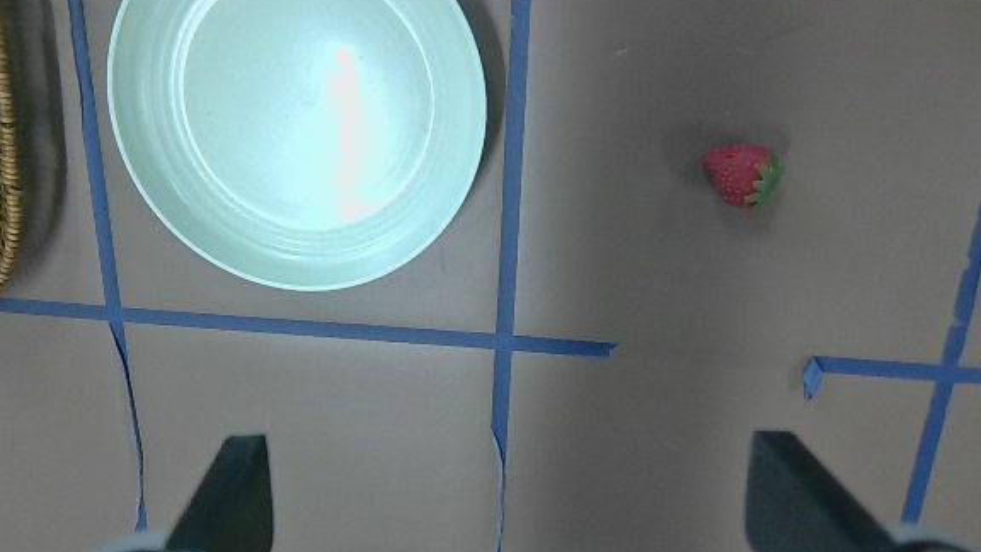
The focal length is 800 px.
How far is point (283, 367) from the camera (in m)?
0.479
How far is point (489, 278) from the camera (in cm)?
44.2
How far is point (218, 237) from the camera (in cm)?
43.9
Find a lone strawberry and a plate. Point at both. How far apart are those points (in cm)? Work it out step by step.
Lone strawberry: pixel (740, 171), depth ≈ 38.0 cm
Plate: pixel (298, 89), depth ≈ 41.4 cm
Offset across the image ≈ 22.2 cm
Depth offset = 41.4 - 38.0 = 3.4 cm
Distance = √(offset across the image² + depth offset²) = √(22.2² + 3.4²) = 22.5 cm
